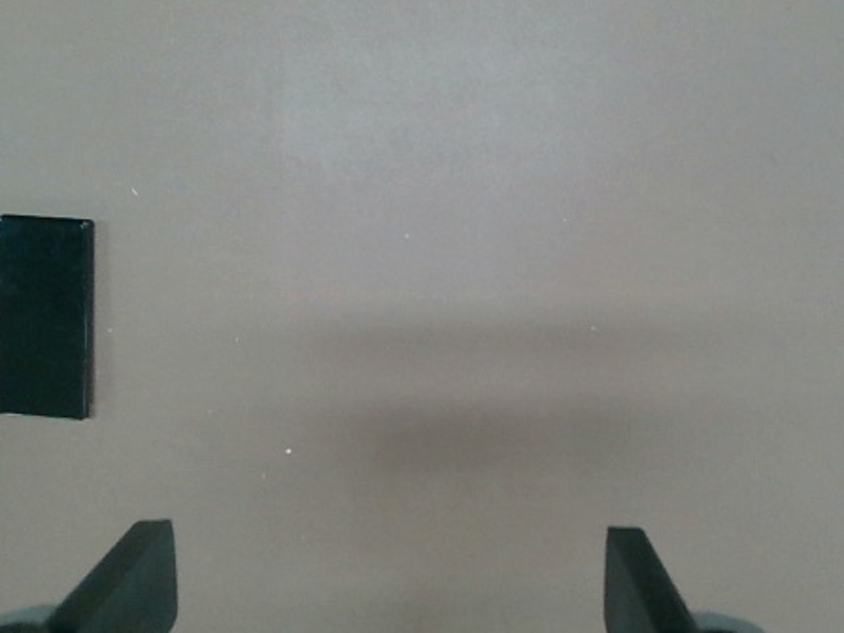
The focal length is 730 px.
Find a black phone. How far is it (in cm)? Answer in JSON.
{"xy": [46, 254], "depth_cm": 55.8}
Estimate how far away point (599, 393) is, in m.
0.57
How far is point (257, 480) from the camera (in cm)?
58.6
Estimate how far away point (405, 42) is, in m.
0.55
